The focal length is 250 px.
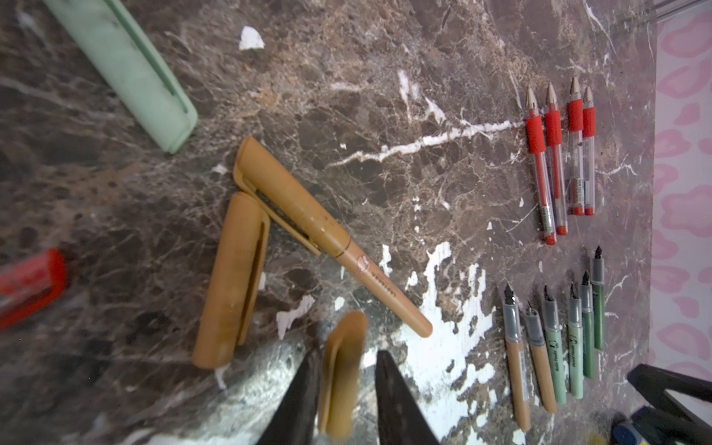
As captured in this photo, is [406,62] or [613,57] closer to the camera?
[406,62]

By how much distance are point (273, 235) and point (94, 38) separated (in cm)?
7.7

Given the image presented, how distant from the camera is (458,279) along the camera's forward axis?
175 mm

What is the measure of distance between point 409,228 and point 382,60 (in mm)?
90

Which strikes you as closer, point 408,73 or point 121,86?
point 121,86

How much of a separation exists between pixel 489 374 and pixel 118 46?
0.27 m

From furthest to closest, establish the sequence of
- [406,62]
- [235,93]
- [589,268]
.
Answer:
[589,268] > [406,62] > [235,93]

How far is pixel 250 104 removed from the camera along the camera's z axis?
0.10 m

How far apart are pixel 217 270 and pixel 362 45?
123mm

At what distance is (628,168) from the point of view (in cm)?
38.9

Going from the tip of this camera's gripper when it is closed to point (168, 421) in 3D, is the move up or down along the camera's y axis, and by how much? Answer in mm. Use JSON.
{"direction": "down", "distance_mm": 17}

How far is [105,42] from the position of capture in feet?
0.24

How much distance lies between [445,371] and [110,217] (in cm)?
19.4

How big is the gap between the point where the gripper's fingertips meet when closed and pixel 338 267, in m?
0.04

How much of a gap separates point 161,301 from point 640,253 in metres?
0.67

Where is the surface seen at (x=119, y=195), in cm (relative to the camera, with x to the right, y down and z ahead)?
(-7.5, -0.8, 8.2)

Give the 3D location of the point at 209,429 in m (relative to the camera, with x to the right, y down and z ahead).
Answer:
(-0.054, 0.076, 0.097)

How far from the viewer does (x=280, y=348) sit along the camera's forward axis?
4.35 inches

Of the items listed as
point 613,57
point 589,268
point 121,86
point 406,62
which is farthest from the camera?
point 613,57

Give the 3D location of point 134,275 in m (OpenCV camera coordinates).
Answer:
(-0.072, 0.017, 0.084)

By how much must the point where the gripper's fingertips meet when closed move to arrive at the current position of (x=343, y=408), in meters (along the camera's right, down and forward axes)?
(-0.002, 0.021, 0.007)

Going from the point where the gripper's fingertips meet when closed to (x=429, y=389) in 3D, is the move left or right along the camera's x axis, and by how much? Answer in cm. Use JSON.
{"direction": "right", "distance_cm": 5.3}

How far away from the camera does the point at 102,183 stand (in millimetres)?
80

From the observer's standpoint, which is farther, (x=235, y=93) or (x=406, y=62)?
(x=406, y=62)

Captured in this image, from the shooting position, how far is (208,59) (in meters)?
0.10

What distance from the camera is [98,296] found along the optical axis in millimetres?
80

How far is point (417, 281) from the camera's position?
15.4 cm
